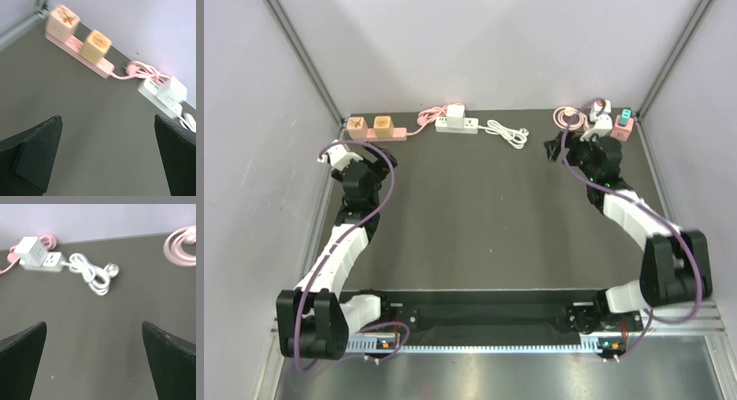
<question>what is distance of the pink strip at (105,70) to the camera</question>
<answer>~17.5 inches.</answer>
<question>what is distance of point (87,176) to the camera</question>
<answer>~12.9 inches.</answer>
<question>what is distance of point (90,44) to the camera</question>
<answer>~15.2 inches.</answer>
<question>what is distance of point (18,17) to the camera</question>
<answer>~17.3 inches.</answer>
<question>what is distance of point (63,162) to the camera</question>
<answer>~12.6 inches.</answer>
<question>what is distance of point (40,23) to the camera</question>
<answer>~17.8 inches.</answer>
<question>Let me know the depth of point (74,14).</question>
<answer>~15.6 inches.</answer>
